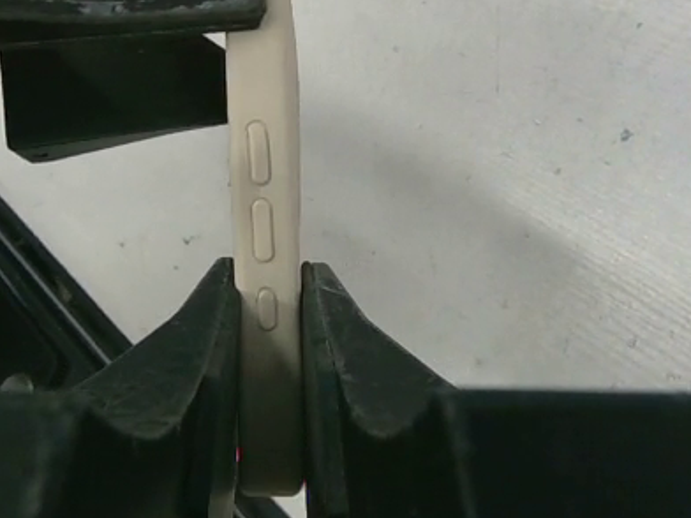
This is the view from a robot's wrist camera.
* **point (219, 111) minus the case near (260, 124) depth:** 6.8 cm
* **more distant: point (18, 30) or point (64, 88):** point (64, 88)
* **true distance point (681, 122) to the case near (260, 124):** 22.4 cm
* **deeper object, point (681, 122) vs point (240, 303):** point (681, 122)
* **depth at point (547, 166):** 30.9 cm
